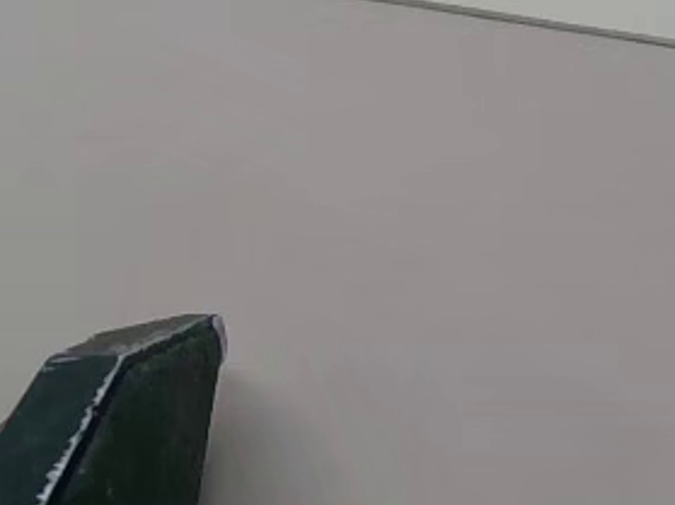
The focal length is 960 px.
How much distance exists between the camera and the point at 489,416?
115 mm

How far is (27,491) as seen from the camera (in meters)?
0.063

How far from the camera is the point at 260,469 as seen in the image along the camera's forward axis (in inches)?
4.19

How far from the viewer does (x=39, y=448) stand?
0.067 m

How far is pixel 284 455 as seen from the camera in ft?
0.356

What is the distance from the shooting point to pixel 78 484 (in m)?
0.064

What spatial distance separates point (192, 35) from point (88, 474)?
130 millimetres

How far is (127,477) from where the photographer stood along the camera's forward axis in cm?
7.2

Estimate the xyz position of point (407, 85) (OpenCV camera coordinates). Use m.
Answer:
(0.013, -0.031, 0.179)

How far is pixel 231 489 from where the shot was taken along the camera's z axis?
10.5 cm

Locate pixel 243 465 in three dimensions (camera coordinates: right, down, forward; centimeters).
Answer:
(-1.0, 2.4, 10.7)

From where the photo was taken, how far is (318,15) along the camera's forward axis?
0.643 feet

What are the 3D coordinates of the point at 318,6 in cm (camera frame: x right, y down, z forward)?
(-0.3, -5.0, 20.0)
